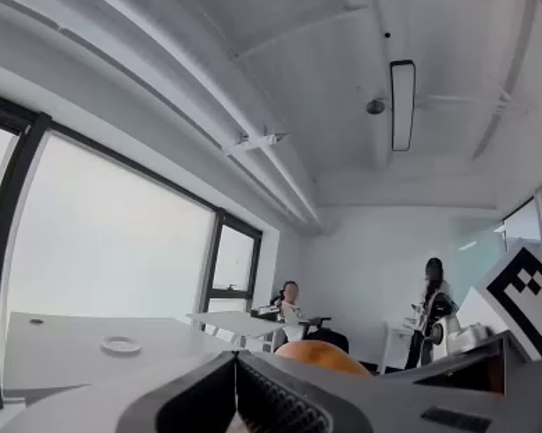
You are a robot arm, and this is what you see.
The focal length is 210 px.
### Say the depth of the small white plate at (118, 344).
536 millimetres.

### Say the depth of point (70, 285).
866 millimetres.

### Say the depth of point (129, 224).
1292 millimetres.

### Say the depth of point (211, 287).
1901 millimetres.

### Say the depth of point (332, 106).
2529 millimetres.

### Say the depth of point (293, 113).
2710 millimetres.

